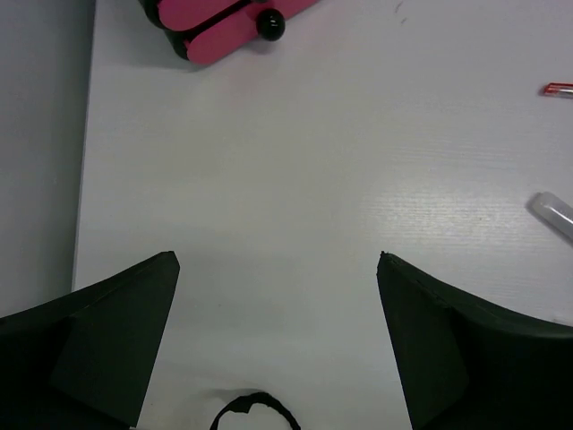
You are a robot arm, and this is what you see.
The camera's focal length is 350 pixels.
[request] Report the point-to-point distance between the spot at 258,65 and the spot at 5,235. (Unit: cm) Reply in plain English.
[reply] The spot at 5,235 lies at a distance from the spot at 258,65 of about 34.7 cm.
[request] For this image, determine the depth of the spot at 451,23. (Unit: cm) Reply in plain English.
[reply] From the lens, the spot at 451,23 is about 37.4 cm away.
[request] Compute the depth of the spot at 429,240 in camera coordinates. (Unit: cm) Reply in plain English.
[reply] The depth of the spot at 429,240 is 36.5 cm.
